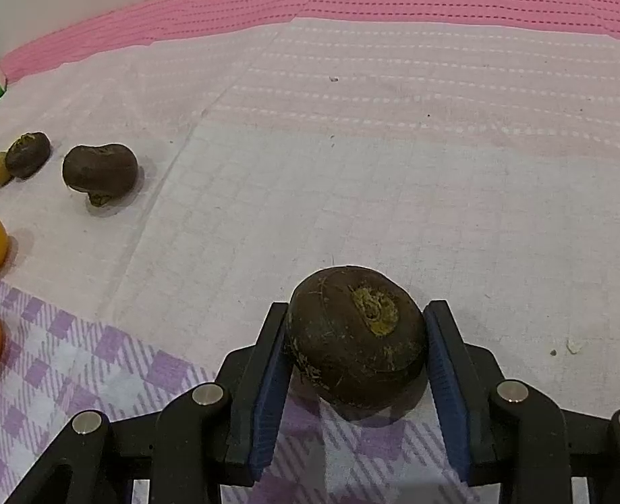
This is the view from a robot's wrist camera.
Input: How much further away from here is the point at (38, 182) than the point at (218, 171) in cm?
Output: From the viewpoint, the point at (38, 182) is farther than the point at (218, 171) by approximately 4.6 cm.
Input: Distance from camera: which is greater, the dark brown fruit @ (357, 344) or the point at (219, 186)?
Output: Between the point at (219, 186) and the dark brown fruit @ (357, 344), the one that lies farther from the camera is the point at (219, 186).
Input: what's the gap in depth from the point at (256, 349) to the point at (297, 74)
Answer in cm.
Output: Depth-wise, the point at (297, 74) exceeds the point at (256, 349) by 13.2 cm.
Input: camera to the point at (324, 114) longer than camera to the point at (10, 165)? Write 1 for yes and 0 for no.
Output: 0
Input: Distance, the dark brown fruit @ (357, 344) to the point at (10, 165) in cm?
Output: The direct distance between the dark brown fruit @ (357, 344) and the point at (10, 165) works out to 28.4 cm.
